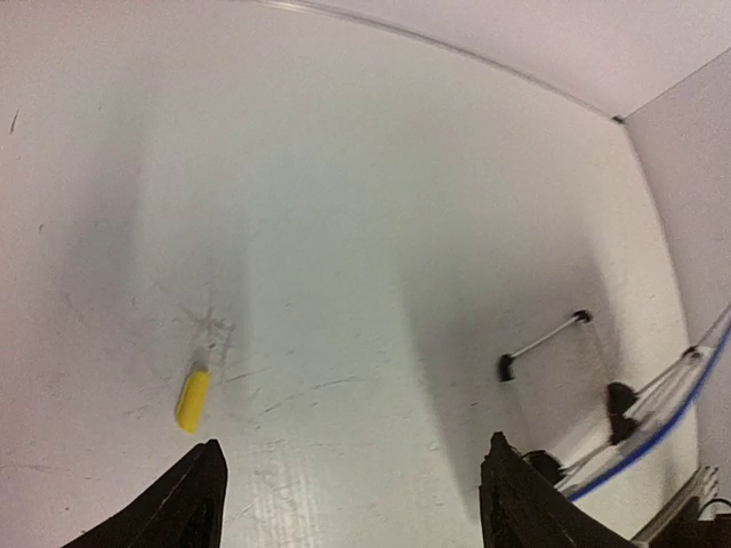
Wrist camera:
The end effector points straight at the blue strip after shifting 14.6 centimetres to the right and 4.5 centimetres down.
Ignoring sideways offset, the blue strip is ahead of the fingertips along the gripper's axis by 2.6 centimetres.
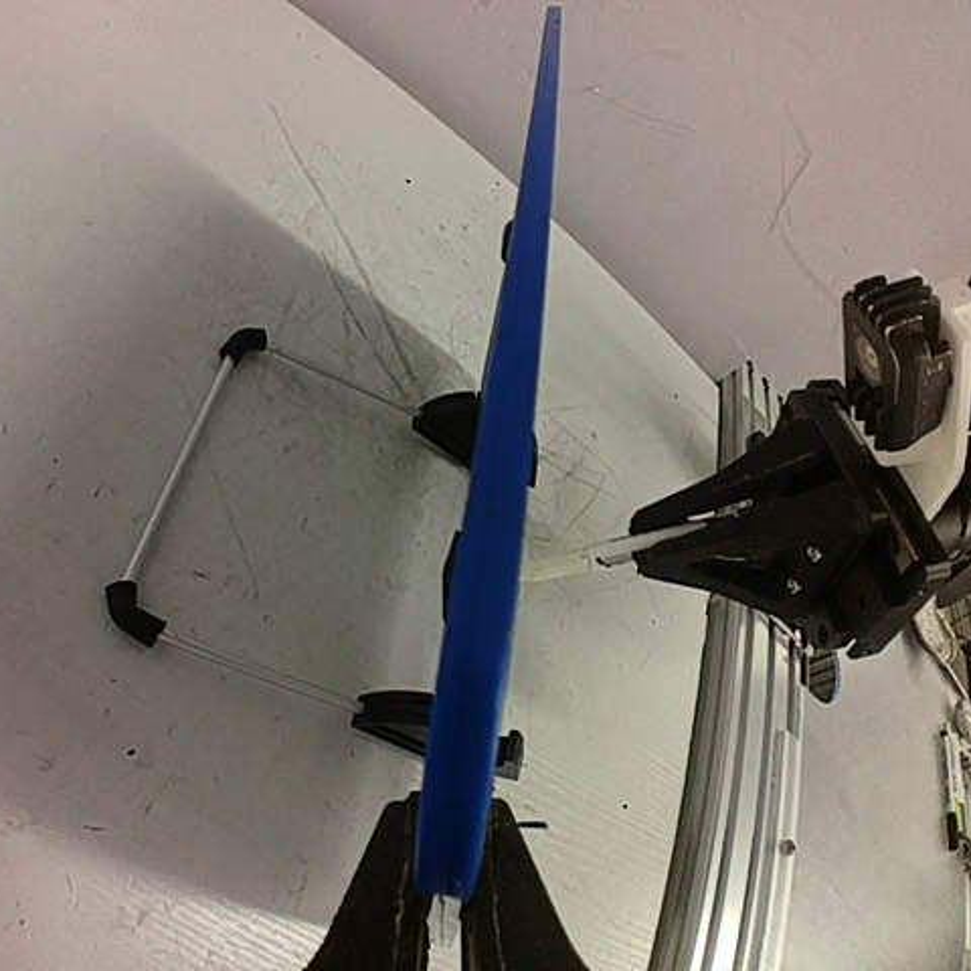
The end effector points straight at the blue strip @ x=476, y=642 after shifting 0.2 centimetres to the right and 4.8 centimetres up.
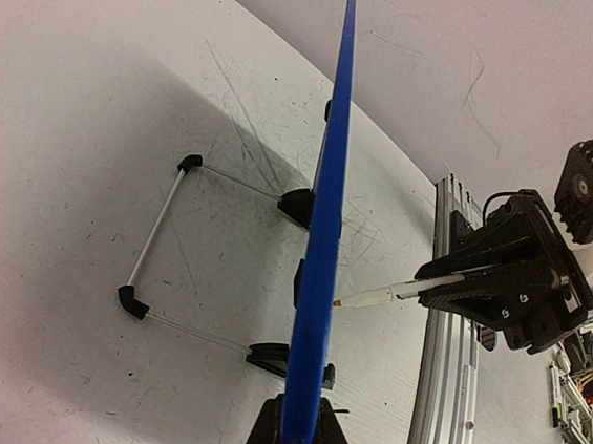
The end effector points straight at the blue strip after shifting 0.1 centimetres to the right and 4.2 centimetres up.
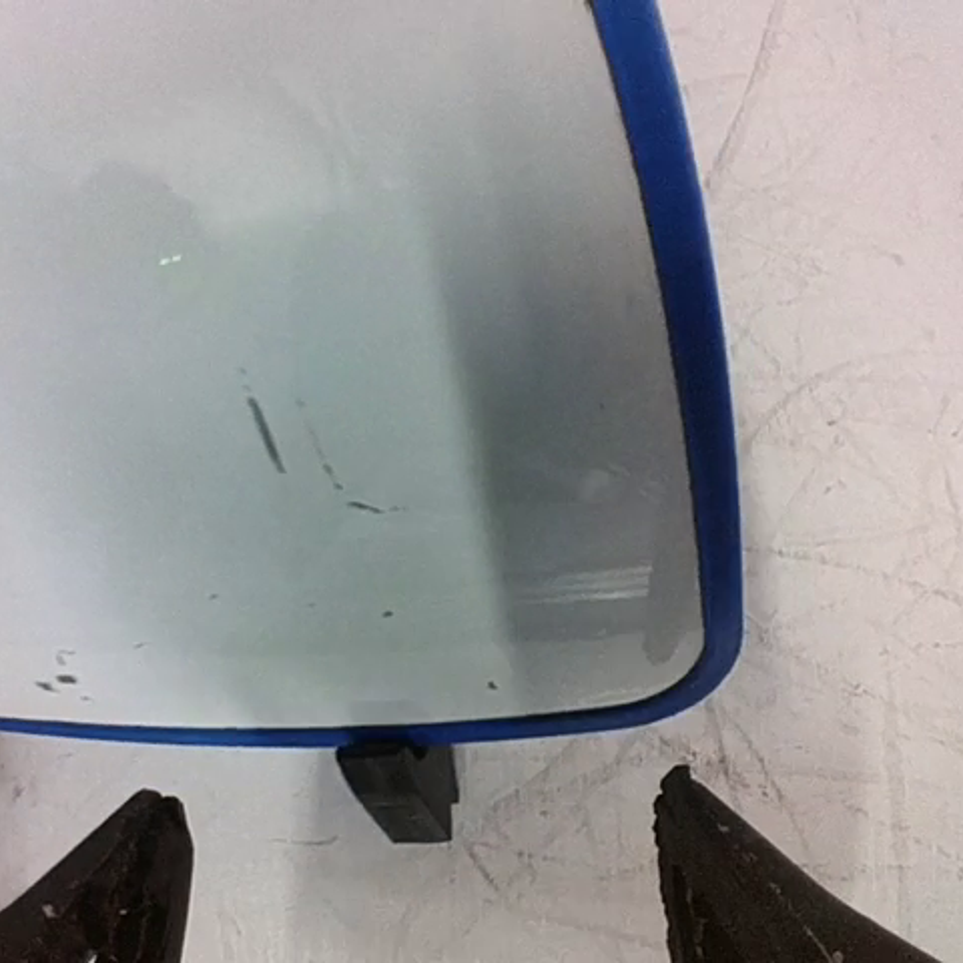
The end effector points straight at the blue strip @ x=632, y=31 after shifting 1.8 centimetres to the right and 10.2 centimetres up.
